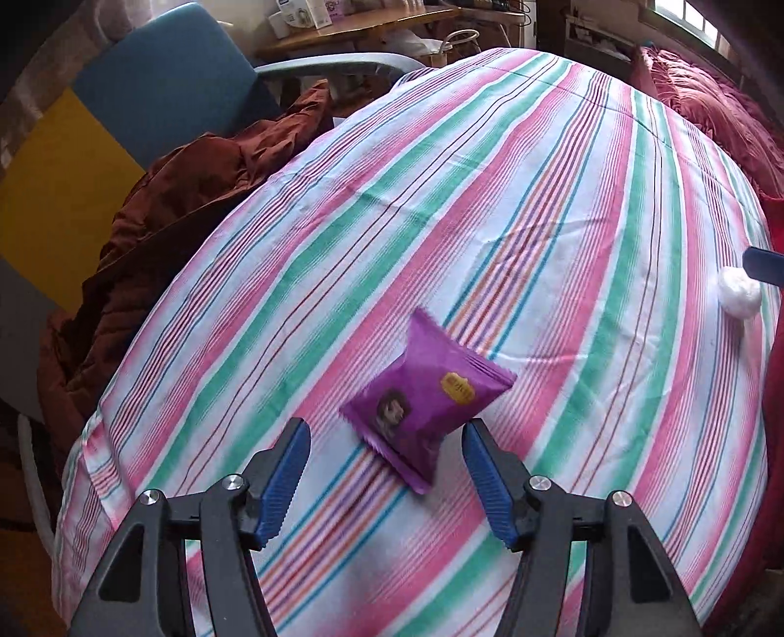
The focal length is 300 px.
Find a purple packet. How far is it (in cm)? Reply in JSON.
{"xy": [427, 404], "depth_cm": 11.6}
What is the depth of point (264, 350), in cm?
17.2
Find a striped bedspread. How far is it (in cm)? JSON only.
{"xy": [539, 196], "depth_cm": 17.7}
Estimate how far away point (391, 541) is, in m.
0.123
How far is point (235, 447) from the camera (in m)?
0.153
